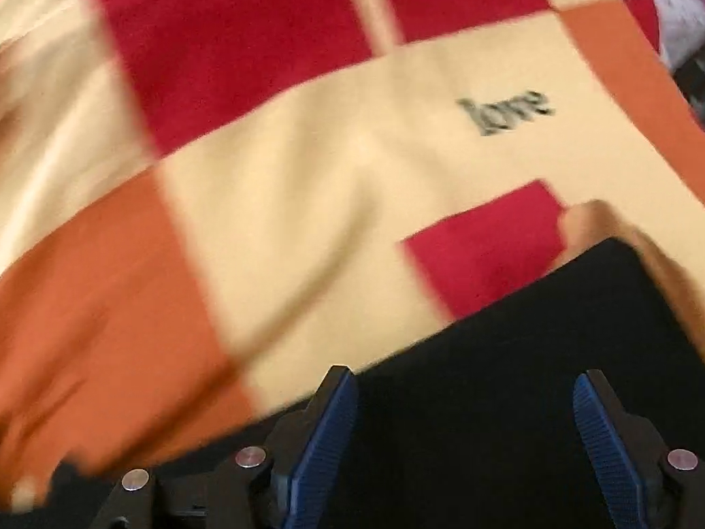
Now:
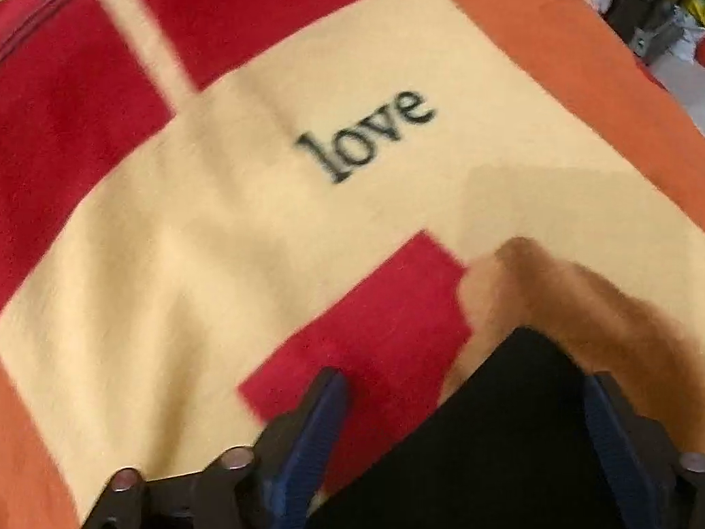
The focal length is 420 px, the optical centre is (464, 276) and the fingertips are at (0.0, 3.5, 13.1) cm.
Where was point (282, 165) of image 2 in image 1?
[448, 113]
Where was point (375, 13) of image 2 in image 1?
[521, 31]
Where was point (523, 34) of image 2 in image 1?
[617, 74]
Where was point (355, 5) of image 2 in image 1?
[509, 21]
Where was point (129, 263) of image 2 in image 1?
[323, 141]
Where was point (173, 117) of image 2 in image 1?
[379, 57]
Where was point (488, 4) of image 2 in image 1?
[596, 47]
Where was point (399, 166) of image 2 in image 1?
[527, 136]
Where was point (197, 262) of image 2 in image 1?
[379, 156]
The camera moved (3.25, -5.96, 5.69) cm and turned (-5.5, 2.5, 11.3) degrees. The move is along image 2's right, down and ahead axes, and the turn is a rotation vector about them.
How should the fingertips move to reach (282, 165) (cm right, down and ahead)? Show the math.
In image 1: (448, 113)
Lens distortion: too large to triangulate
Estimated depth ≈ 14.3 cm
Right of the camera ≈ -6.8 cm
Down from the camera ≈ -4.2 cm
From the fingertips = (right, down, depth) − fingertips = (-6.8, -4.2, 14.3) − (0.0, 3.5, 13.1) = (-6.8, -7.7, 1.2) cm
Between the fingers? no
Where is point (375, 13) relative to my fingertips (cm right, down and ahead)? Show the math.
In image 1: (521, 31)
Lens distortion: too large to triangulate
Estimated depth ≈ 16.0 cm
Right of the camera ≈ -4.0 cm
Down from the camera ≈ -11.9 cm
From the fingertips = (right, down, depth) − fingertips = (-4.0, -11.9, 16.0) − (0.0, 3.5, 13.1) = (-4.0, -15.4, 2.9) cm
Between the fingers? no
